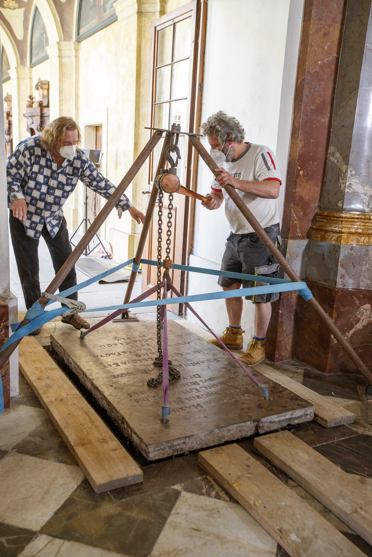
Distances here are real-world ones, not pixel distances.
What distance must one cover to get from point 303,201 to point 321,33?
1.12 m

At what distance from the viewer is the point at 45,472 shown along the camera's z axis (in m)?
2.13

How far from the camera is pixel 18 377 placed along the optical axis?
2809 millimetres

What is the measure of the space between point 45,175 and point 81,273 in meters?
3.08

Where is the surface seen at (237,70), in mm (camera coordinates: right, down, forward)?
(418, -1689, 3912)

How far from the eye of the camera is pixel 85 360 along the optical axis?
3.10 m

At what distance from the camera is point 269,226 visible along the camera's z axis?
3.29 meters

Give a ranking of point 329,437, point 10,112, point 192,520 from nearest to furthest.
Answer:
1. point 192,520
2. point 329,437
3. point 10,112

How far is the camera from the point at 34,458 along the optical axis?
7.32 ft

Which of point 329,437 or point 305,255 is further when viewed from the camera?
point 305,255

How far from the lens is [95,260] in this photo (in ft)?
24.5

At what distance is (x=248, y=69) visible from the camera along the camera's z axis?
3.78 m

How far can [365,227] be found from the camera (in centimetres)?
336

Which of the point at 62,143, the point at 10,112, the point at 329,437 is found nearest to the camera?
the point at 329,437

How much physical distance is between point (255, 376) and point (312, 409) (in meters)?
0.41

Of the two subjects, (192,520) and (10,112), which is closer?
(192,520)

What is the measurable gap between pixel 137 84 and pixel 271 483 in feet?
20.3

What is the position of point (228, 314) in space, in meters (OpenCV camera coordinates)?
(0.33, 0.28, 3.78)

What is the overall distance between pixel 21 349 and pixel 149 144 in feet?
5.80

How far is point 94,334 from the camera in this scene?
3.56 metres

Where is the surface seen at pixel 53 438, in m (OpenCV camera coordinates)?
(-0.66, 0.80, 2.41)

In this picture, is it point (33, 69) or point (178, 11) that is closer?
point (178, 11)

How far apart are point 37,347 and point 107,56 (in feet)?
20.5
